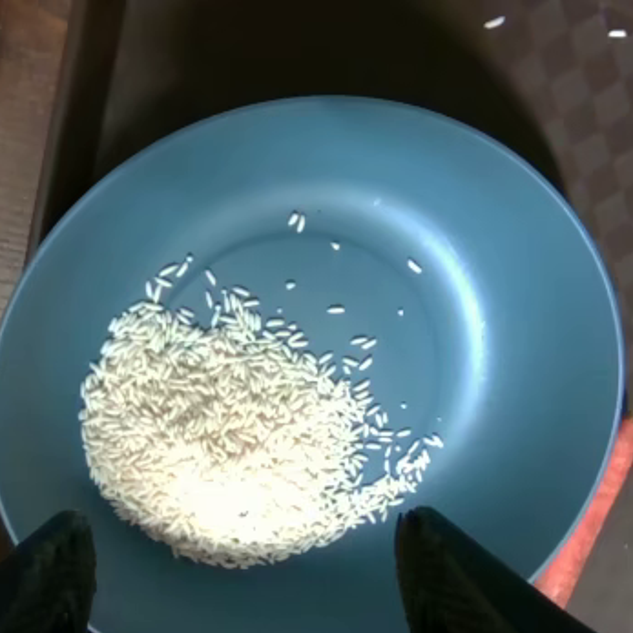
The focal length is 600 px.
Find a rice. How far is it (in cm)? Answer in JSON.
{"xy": [225, 427], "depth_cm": 22.5}
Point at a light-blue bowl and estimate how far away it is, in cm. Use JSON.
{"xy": [500, 352], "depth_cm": 22.3}
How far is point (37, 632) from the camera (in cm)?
7.2
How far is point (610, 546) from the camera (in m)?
0.274
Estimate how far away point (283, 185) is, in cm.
20.1
